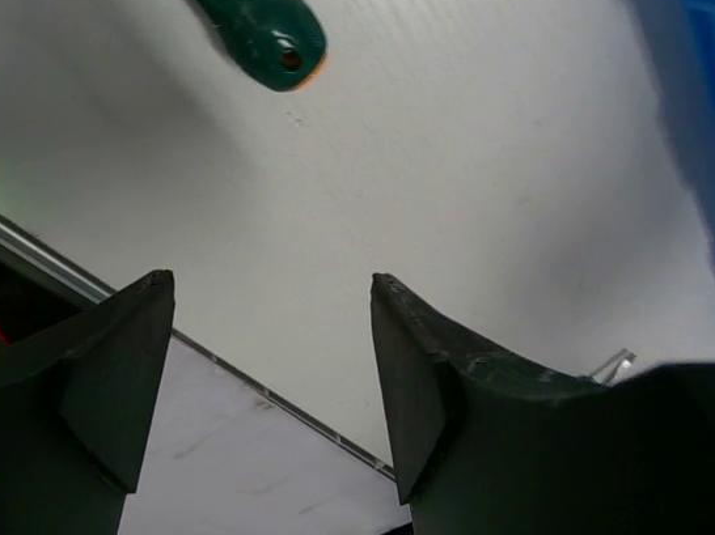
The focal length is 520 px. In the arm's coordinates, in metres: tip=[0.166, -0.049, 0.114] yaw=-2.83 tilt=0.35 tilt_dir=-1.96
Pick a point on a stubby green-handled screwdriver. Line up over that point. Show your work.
Stubby green-handled screwdriver: pixel (270, 32)
Spot straight below the gripper: (225, 131)
Gap right in the picture ≈ 0.016 m
Gap up in the picture ≈ 0.052 m
Picture right, in the arm's axes = (cos(yaw), sin(yaw)) = (cos(-2.83), sin(-2.83)) = (-0.952, -0.307)
Picture up, in the arm's axes = (-sin(yaw), cos(yaw)) = (0.307, -0.952)
Move = gap right * picture right + gap up * picture up = 0.016 * (-0.952, -0.307) + 0.052 * (0.307, -0.952) = (0.001, -0.054) m
New position = tip + move = (0.166, -0.049) + (0.001, -0.054) = (0.167, -0.103) m
Length of the move = sqrt(0.001^2 + (-0.054)^2) = 0.054 m
Lined up already (within 0.02 m)? 0.054 >= 0.02, so no
